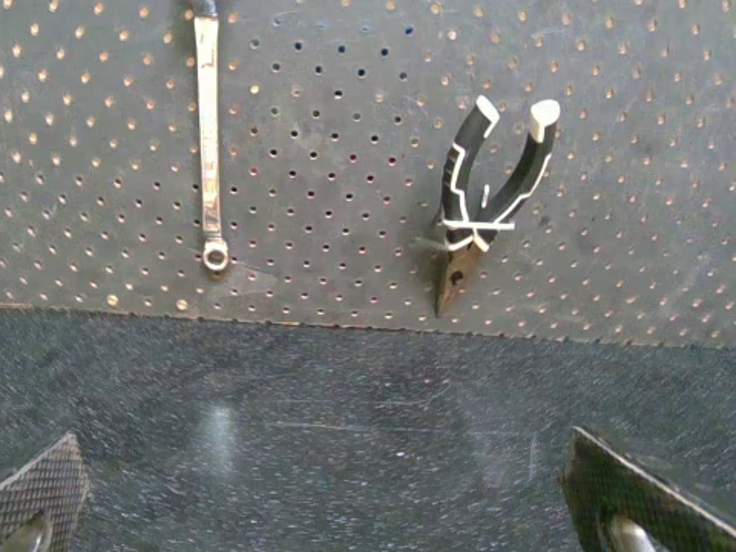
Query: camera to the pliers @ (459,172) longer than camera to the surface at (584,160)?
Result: no
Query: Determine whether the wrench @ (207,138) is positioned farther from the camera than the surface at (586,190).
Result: no
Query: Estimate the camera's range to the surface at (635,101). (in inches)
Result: 12.9 inches
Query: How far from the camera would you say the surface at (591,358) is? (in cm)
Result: 39.3 centimetres
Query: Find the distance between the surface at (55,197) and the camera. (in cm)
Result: 31.8 centimetres
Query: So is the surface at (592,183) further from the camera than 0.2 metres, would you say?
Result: yes
